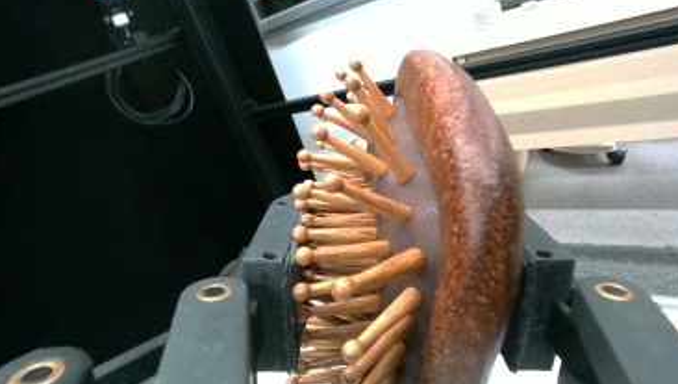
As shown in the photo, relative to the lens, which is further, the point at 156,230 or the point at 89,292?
the point at 156,230

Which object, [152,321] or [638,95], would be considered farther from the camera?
[152,321]

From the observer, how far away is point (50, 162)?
3.726 feet

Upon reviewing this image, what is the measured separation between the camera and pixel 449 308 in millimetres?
62

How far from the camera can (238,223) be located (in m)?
1.606

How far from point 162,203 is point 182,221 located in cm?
9.9

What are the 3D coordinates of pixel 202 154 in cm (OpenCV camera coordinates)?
(-49.3, -13.4, 147.8)

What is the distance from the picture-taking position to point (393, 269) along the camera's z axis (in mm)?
78

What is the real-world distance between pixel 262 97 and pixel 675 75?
4.011 ft

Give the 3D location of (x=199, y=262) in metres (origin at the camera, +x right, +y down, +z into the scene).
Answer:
(-0.517, 0.262, 1.502)

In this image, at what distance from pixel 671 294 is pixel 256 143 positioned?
4.471 feet

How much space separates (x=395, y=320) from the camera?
7.6 cm

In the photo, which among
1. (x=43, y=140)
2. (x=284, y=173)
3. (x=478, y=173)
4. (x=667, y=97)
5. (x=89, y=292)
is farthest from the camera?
(x=284, y=173)

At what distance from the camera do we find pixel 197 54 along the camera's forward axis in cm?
136.5

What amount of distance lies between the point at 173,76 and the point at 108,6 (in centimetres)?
27.4

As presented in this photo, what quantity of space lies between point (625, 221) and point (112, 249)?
1.693 metres

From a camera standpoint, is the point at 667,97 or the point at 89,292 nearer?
the point at 667,97

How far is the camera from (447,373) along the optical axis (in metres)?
0.064

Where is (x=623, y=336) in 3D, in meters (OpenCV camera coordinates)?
(0.043, 0.022, 0.059)

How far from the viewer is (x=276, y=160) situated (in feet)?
5.086

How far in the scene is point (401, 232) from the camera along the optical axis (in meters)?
0.085

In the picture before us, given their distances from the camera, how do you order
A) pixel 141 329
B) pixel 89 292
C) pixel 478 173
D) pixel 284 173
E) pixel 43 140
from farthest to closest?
1. pixel 284 173
2. pixel 141 329
3. pixel 89 292
4. pixel 43 140
5. pixel 478 173

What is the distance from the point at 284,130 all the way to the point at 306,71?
26.1cm
